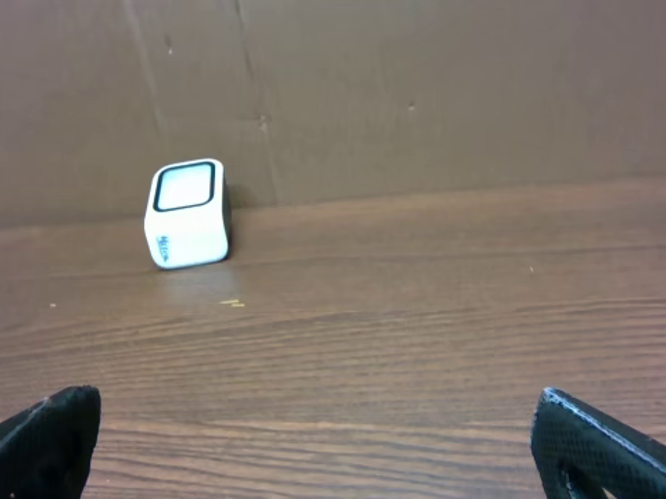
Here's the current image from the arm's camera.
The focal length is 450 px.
> In this picture, how far from the camera is pixel <18, 420>?
0.073m
> distance pixel <136, 352> and pixel <416, 298>
0.256m
> Guess how far pixel <514, 261> is from the lens.
0.448m
> Estimate the true distance between pixel <157, 297> and pixel <514, 261>.
0.366m
> Checking: how far is pixel <573, 338> from my camera right now?
0.345m
> How far from pixel <18, 420> is pixel <212, 313>?
0.364m
> Which one is more in the foreground, pixel <157, 297> or pixel <136, 352>?
Pixel <136, 352>
